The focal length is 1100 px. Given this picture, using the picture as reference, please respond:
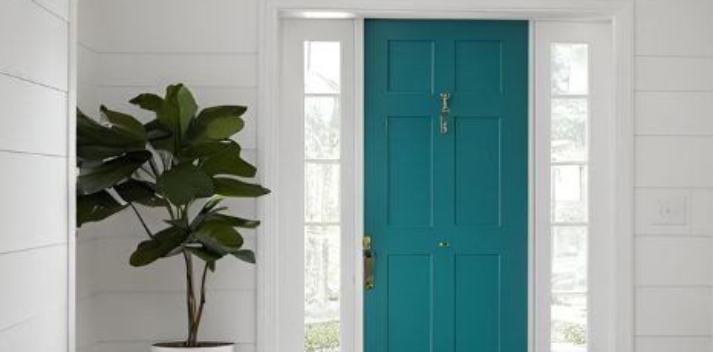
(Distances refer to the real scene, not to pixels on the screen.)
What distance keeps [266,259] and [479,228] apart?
105 centimetres

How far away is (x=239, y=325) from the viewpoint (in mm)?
5452

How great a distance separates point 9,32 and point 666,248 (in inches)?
126

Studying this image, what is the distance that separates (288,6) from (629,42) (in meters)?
1.68

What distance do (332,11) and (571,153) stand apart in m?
1.37

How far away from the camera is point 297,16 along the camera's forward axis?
218 inches

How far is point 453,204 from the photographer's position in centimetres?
548

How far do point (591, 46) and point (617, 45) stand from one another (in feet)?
0.52

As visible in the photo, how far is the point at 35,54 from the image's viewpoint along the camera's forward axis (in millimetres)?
3996

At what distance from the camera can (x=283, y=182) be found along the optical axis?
18.1 feet

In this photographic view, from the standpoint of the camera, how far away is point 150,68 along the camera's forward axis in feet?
18.1

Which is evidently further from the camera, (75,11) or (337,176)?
(337,176)

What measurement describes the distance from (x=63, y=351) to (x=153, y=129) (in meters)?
1.16

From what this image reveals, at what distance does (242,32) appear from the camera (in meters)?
5.48

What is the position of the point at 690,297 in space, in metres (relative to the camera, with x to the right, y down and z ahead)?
(1.66, 0.61, 5.34)

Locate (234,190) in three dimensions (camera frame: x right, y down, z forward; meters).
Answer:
(-0.53, 0.07, 5.07)

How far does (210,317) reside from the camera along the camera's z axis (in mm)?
5461

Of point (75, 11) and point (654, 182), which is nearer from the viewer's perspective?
point (75, 11)

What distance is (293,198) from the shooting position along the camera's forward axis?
218 inches

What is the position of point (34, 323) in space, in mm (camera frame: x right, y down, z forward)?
(-1092, 510, 3977)

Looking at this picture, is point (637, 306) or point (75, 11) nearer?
point (75, 11)
